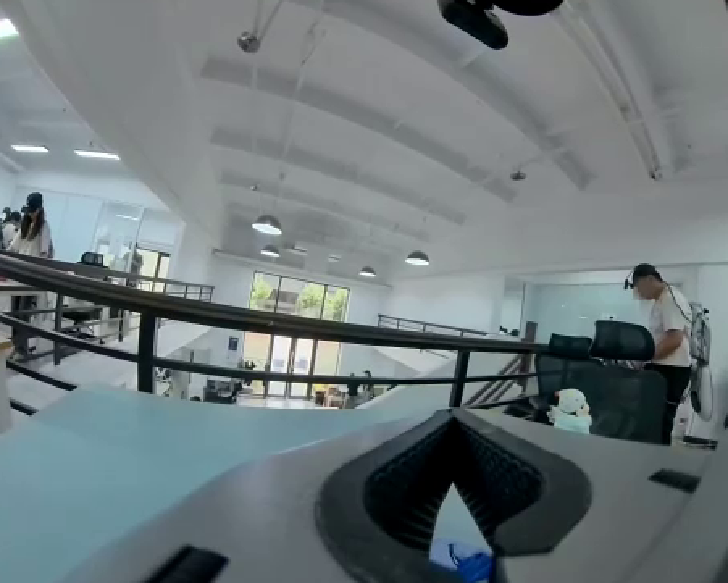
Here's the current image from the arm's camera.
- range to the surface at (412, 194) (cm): 472.9
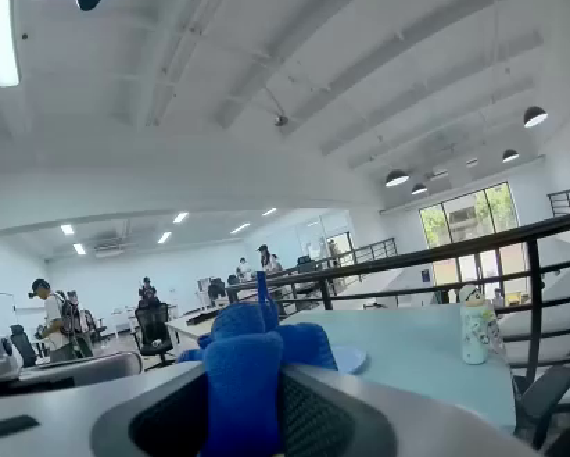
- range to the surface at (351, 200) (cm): 564.4
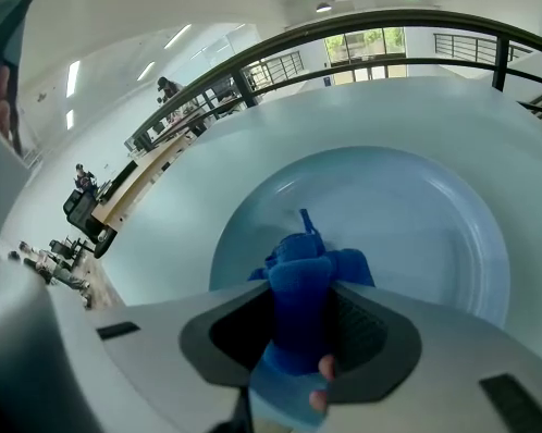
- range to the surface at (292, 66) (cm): 407.8
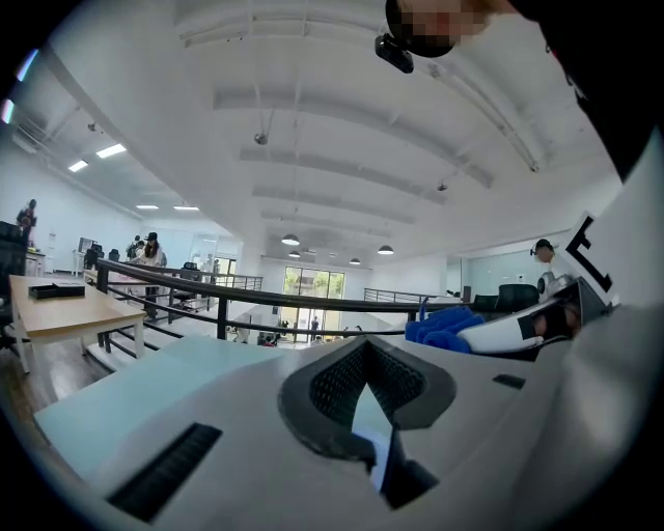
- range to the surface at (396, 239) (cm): 571.6
